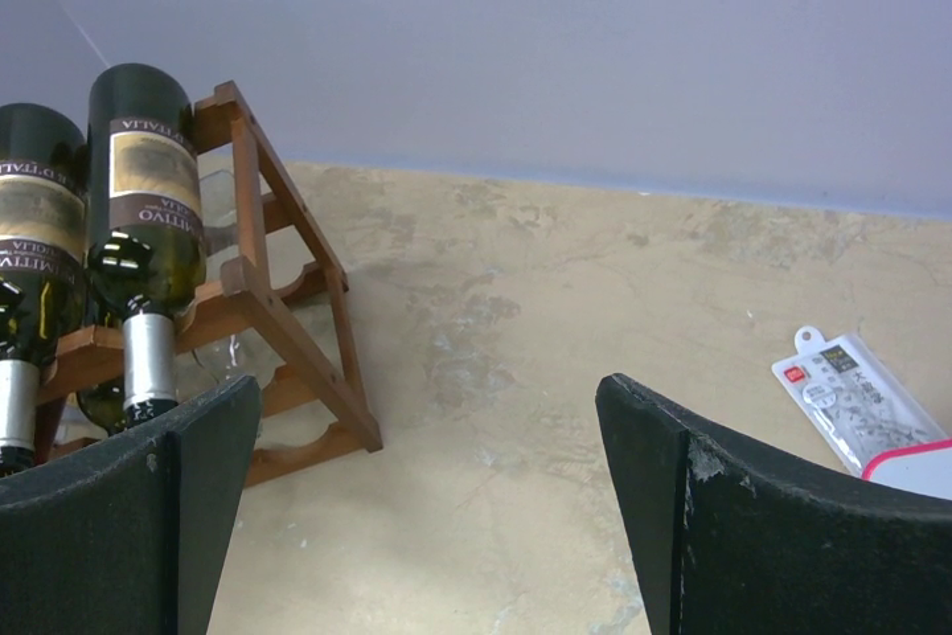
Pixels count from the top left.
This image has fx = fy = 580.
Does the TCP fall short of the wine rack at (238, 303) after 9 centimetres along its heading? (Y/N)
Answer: Y
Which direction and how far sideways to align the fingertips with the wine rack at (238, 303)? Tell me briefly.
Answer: From here, 11.6 centimetres left.
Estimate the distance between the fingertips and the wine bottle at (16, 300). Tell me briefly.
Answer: Roughly 33.8 centimetres.
